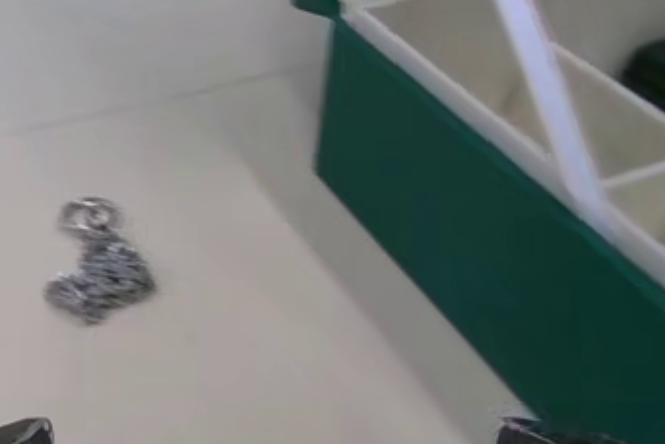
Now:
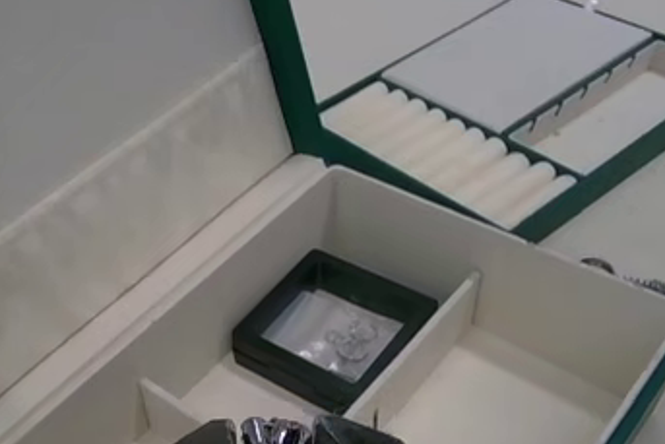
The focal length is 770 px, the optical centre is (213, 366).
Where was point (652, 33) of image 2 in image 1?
out of view
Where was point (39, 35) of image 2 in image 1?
out of view
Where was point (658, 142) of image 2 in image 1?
out of view
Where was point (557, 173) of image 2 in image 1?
out of view
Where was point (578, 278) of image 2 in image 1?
out of view
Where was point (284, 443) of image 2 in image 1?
on the gripper
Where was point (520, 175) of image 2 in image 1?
out of view
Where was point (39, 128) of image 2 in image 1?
out of view
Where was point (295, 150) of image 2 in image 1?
out of view
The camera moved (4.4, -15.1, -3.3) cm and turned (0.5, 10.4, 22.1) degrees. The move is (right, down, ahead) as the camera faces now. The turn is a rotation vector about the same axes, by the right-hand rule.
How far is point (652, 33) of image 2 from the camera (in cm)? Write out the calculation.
Same point in image 1: out of view, so can't triangulate
Estimated depth ≈ 46.7 cm
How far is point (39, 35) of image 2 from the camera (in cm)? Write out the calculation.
Same point in image 1: out of view, so can't triangulate
Estimated depth ≈ 27.7 cm
